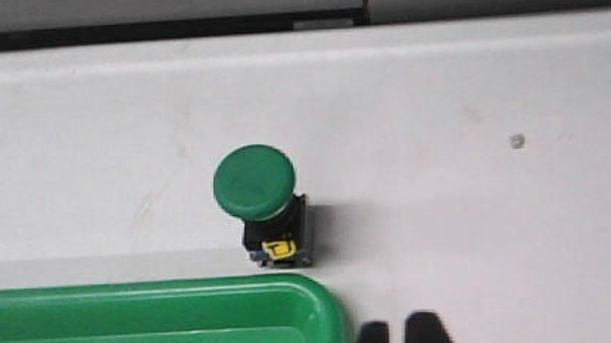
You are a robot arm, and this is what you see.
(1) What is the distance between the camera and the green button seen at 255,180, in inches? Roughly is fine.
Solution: About 13 in.
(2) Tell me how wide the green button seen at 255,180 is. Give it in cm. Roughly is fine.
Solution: About 4 cm.
